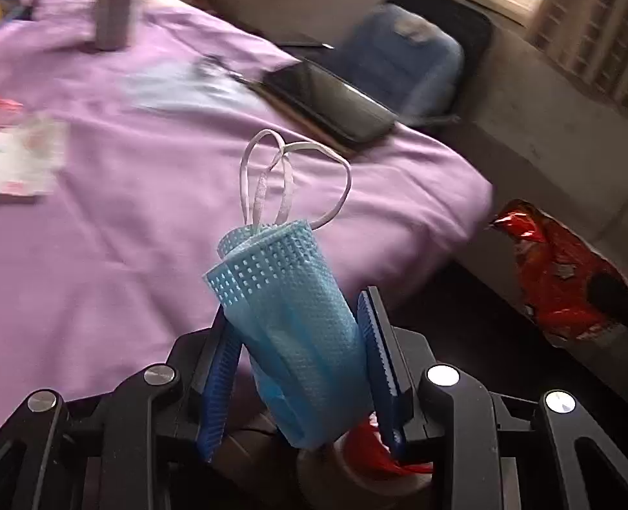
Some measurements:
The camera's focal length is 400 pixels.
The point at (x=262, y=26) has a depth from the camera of 142 cm.
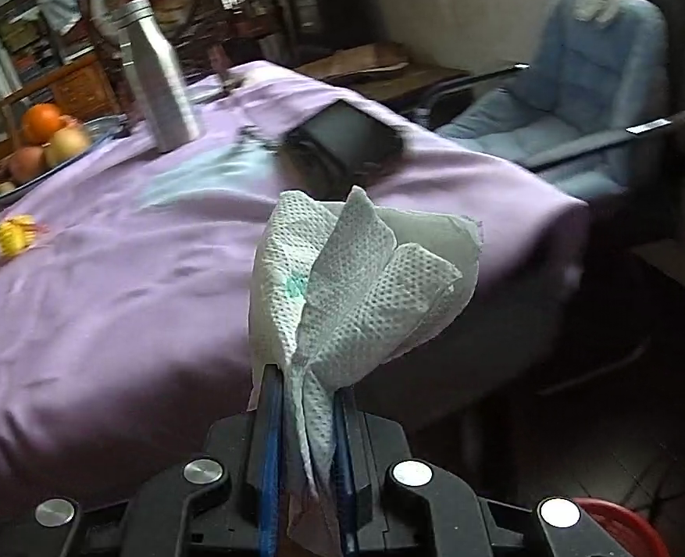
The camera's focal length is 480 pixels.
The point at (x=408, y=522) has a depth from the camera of 7 cm.
